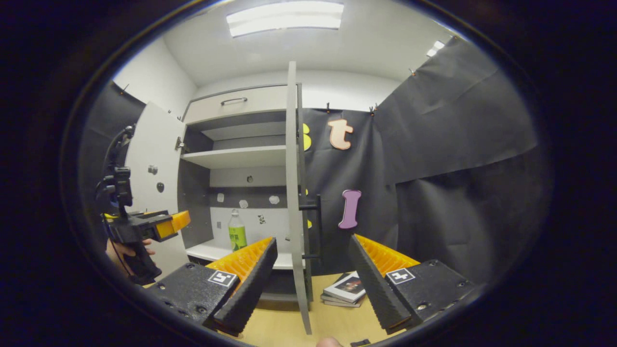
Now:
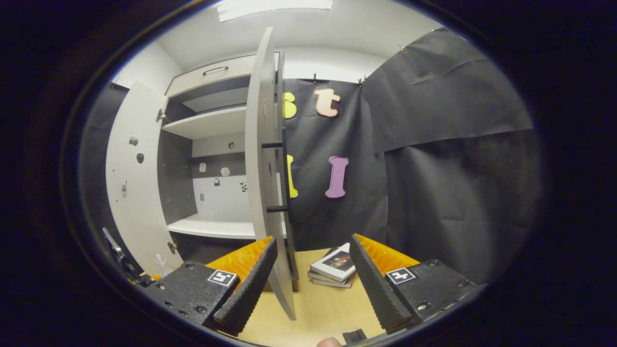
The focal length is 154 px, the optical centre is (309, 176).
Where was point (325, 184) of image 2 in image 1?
[338, 216]
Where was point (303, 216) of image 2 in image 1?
[318, 245]
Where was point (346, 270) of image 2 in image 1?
[357, 293]
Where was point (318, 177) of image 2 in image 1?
[332, 209]
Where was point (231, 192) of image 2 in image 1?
[249, 223]
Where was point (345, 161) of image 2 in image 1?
[358, 194]
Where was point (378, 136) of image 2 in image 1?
[389, 168]
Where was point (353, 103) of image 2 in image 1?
[365, 133]
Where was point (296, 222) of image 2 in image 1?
[312, 251]
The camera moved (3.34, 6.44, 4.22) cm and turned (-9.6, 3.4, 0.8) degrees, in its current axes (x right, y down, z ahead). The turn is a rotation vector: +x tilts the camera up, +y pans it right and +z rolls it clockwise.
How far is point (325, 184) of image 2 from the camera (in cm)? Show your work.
Same point in image 1: (338, 216)
Lens distortion: too large to triangulate
Depth by eye ≈ 95.5 cm
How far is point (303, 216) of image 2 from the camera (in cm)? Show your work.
Same point in image 1: (318, 245)
Lens distortion: too large to triangulate
Depth by eye ≈ 94.2 cm
